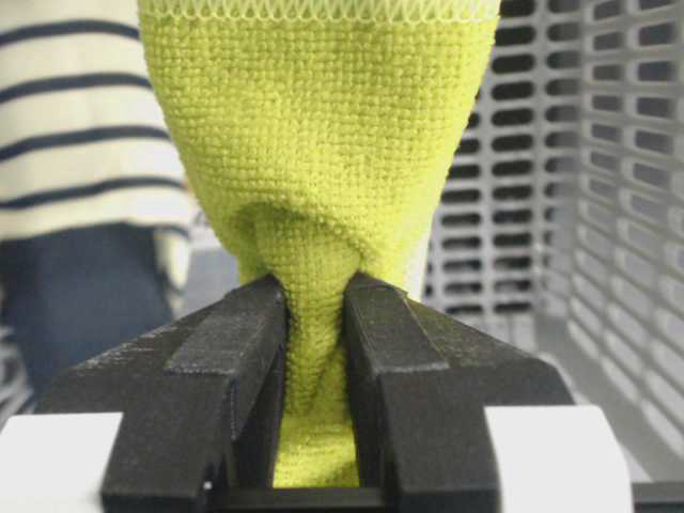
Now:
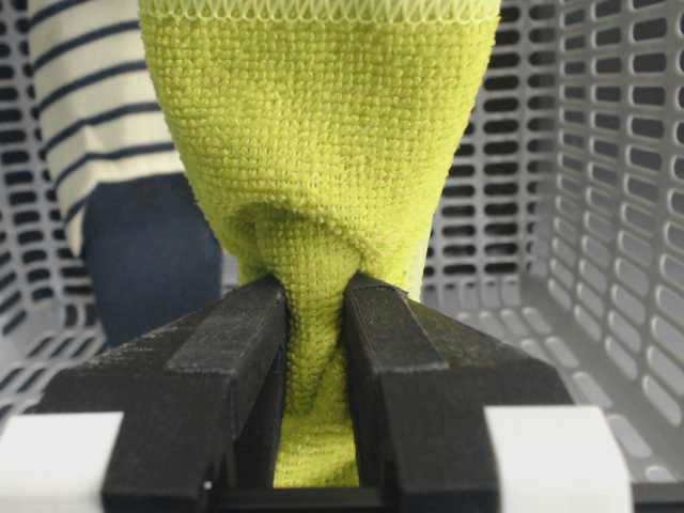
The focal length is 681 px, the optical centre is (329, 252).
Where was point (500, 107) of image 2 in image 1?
[512, 119]
